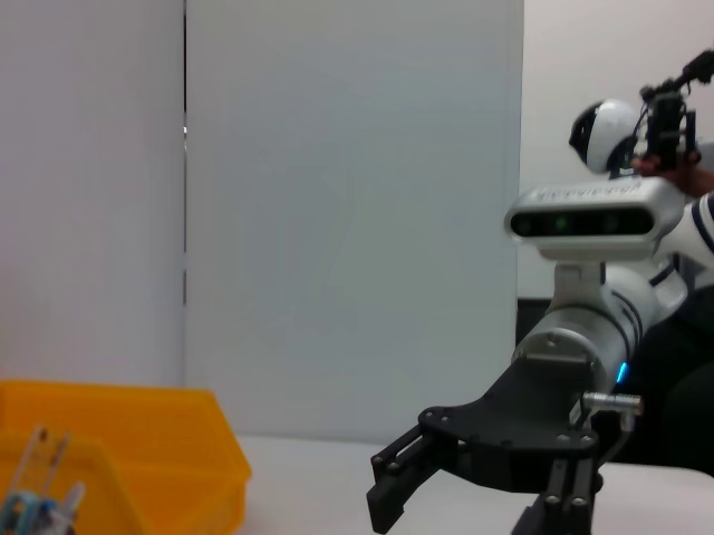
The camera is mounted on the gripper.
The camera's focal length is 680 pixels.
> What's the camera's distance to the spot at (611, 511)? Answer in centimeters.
60.3 cm
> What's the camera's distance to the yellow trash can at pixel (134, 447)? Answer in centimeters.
51.5 cm
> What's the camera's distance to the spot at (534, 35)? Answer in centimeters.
260.0 cm
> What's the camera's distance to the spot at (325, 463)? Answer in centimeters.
72.4 cm
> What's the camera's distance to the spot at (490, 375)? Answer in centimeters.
76.7 cm
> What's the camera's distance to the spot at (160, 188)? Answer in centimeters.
77.7 cm
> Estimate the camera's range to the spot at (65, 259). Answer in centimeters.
62.4 cm
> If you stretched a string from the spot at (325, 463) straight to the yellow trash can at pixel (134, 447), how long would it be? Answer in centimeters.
25.9 cm
